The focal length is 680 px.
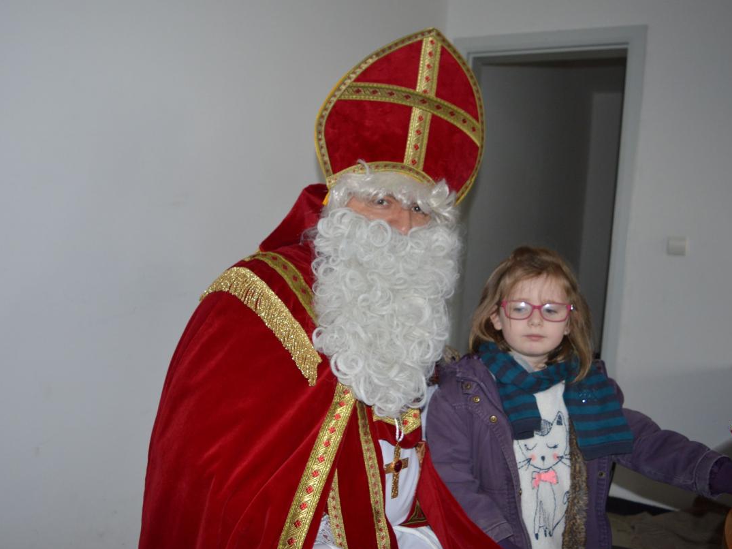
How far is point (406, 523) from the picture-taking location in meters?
1.75

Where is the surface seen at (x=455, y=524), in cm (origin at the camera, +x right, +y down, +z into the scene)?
(22, 62, 169)

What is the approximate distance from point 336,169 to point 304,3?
1571 millimetres

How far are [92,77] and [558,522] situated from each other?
188 cm

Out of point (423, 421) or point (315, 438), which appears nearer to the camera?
point (315, 438)

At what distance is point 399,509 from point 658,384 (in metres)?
2.70

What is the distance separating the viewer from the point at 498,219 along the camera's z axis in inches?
199

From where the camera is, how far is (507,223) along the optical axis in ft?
17.3

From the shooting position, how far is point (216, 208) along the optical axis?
2.66 meters

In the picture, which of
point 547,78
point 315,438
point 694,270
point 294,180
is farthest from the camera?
point 547,78

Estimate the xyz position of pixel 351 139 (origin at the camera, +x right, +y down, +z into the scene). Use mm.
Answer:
(-39, -352, 1772)

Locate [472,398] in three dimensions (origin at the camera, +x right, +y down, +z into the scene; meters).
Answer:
(0.28, 0.33, 1.82)

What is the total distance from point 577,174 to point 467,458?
6351 mm

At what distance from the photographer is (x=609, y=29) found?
3.90m

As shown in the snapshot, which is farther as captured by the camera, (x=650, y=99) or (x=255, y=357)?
(x=650, y=99)

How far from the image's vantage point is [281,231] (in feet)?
5.88

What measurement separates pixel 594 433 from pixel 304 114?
6.43ft

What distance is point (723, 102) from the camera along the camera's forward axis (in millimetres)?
3663

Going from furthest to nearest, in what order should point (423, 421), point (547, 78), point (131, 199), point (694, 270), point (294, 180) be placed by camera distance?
point (547, 78) > point (694, 270) > point (294, 180) > point (131, 199) > point (423, 421)

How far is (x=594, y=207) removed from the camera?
26.6 ft

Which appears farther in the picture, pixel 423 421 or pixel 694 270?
pixel 694 270

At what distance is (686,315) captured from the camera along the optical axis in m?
3.82

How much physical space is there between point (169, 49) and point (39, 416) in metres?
1.29
